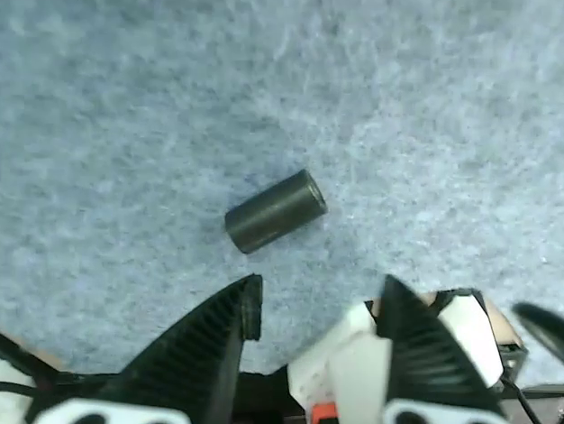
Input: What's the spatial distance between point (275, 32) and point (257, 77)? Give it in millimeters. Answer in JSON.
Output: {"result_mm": 14}
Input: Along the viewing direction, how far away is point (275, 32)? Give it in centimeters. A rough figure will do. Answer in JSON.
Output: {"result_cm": 12}
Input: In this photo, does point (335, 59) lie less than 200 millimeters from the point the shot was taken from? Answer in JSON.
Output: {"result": true}
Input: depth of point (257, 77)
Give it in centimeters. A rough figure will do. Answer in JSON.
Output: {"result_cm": 13}
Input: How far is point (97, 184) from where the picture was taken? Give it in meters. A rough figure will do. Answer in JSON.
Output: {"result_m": 0.14}
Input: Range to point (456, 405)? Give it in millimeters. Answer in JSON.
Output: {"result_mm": 77}
